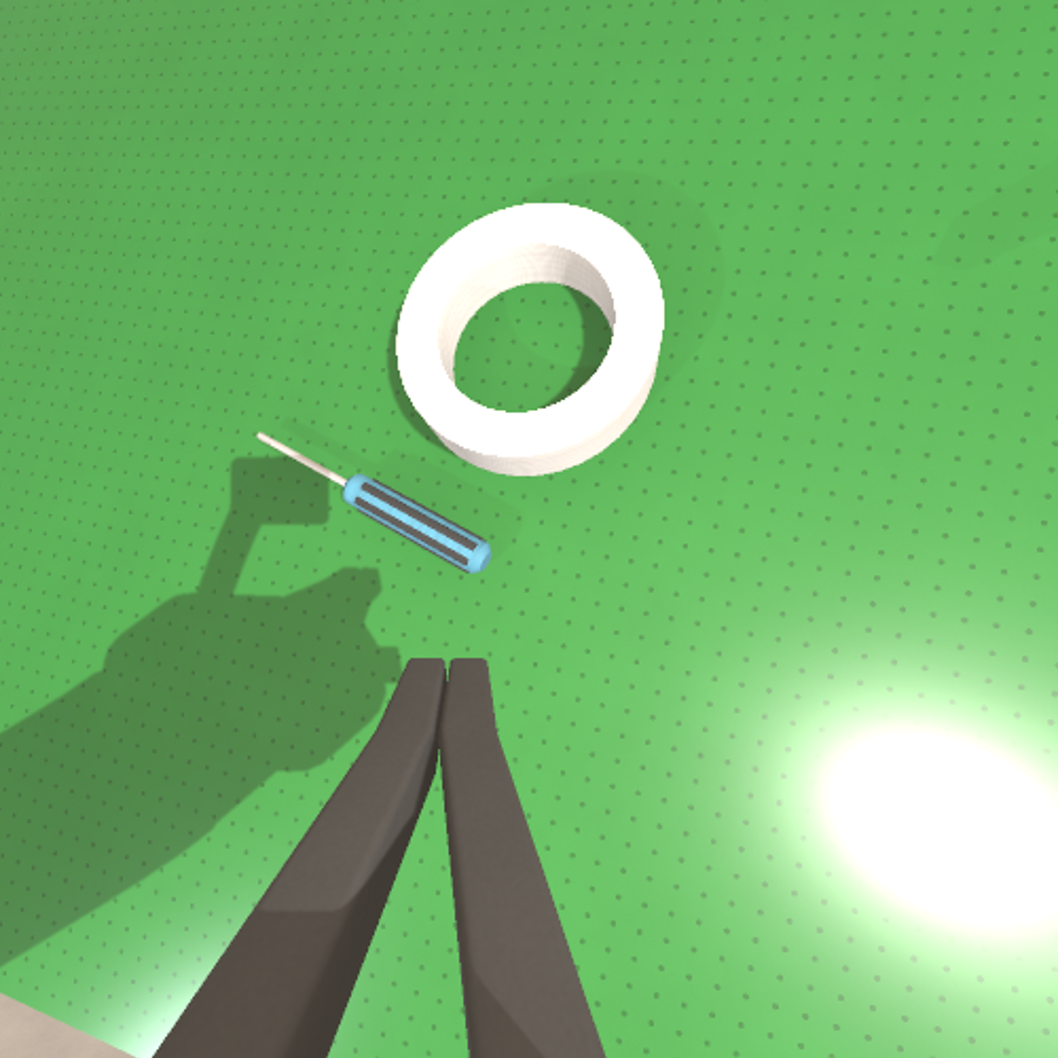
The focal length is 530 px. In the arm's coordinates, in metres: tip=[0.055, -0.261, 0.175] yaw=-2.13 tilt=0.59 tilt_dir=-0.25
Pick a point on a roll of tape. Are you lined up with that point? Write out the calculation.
Roll of tape: at (506, 265)
Going straight down, the gripper lands at: (536, 667)
Offset right in the image ~ -0.011 m
Offset up in the image ~ 0.180 m
Image right, in the arm's axes = (cos(yaw), sin(yaw)) = (cos(-2.13), sin(-2.13)) = (-0.531, -0.848)
Image up, in the arm's axes = (-sin(yaw), cos(yaw)) = (0.848, -0.531)
Move = offset right * image right + offset up * image up = -0.011 * (-0.531, -0.848) + 0.180 * (0.848, -0.531) = (0.158, -0.086) m
Goal = tip + move = (0.055, -0.261) + (0.158, -0.086) = (0.213, -0.347) m
Length of the move = sqrt(0.158**2 + (-0.086)**2) = 0.180 m
Lined up (within 0.02 m)? 0.180 >= 0.02, so no
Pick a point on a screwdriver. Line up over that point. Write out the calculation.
Screwdriver: at (405, 517)
Going straight down, the gripper lands at: (536, 667)
Offset right in the image ~ -0.056 m
Offset up in the image ~ 0.065 m
Image right, in the arm's axes = (cos(yaw), sin(yaw)) = (cos(-2.13), sin(-2.13)) = (-0.531, -0.848)
Image up, in the arm's axes = (-sin(yaw), cos(yaw)) = (0.848, -0.531)
Move = offset right * image right + offset up * image up = -0.056 * (-0.531, -0.848) + 0.065 * (0.848, -0.531) = (0.085, 0.013) m
Goal = tip + move = (0.055, -0.261) + (0.085, 0.013) = (0.140, -0.248) m
Length of the move = sqrt(0.085**2 + 0.013**2) = 0.086 m
Lined up before moving (within 0.02 m)? 0.086 >= 0.02, so no
